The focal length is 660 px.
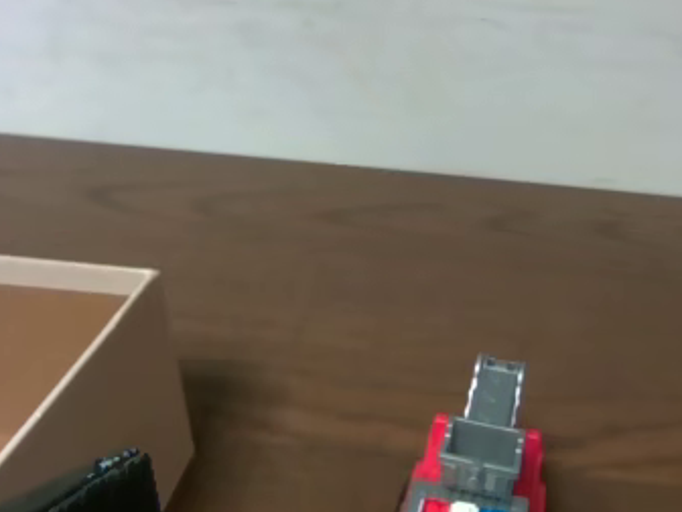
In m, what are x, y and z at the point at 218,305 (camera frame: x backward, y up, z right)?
(-0.438, -0.032, -0.075)

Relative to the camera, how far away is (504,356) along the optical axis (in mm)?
383

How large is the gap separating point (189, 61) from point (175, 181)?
0.103 m

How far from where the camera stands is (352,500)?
30.1cm

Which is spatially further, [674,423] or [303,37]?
[303,37]

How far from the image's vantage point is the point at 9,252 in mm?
502

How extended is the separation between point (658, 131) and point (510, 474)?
434 mm

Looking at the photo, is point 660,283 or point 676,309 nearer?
point 676,309

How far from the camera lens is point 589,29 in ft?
1.640

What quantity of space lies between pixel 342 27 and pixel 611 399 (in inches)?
14.40

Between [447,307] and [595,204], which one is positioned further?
[595,204]

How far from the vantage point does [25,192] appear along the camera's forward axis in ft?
1.928

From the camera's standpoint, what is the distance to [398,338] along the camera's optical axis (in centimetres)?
40.2

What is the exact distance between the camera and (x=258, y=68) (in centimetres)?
58.5

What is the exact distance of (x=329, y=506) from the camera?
0.300 meters

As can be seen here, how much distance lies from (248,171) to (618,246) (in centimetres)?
33.0

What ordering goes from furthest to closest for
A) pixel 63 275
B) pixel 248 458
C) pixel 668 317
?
pixel 668 317, pixel 248 458, pixel 63 275

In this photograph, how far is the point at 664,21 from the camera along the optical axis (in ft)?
1.594

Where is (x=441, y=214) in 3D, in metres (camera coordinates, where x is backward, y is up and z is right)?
(-0.543, 0.035, 0.085)

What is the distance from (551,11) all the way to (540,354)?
0.281m

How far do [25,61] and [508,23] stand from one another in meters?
0.426

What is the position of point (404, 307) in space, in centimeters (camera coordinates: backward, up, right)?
(-42.9, -3.4, 4.3)

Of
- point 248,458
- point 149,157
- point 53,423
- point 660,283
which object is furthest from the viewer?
point 149,157
